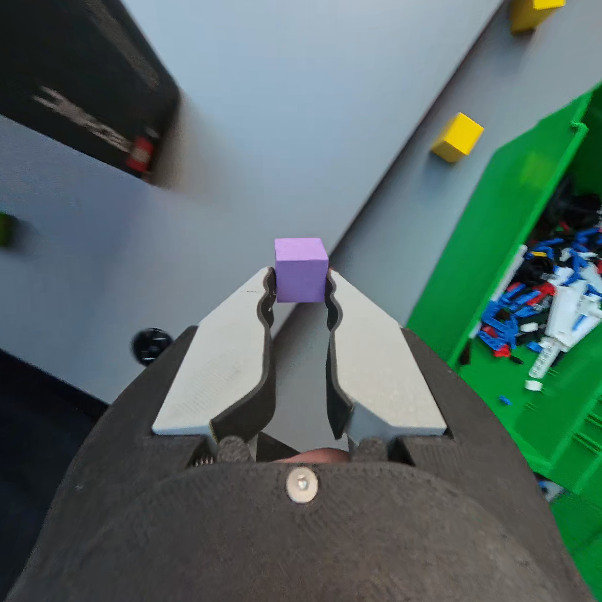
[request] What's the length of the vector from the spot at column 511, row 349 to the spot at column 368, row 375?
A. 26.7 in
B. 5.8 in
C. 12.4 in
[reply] C.
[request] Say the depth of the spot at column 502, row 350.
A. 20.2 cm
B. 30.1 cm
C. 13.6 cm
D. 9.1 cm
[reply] B.
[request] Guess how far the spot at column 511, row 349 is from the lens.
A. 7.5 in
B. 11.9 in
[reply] B.
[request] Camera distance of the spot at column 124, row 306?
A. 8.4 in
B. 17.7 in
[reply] A.
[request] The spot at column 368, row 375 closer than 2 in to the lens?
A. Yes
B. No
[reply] B.
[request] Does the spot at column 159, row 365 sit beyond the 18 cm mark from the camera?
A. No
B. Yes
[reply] A.
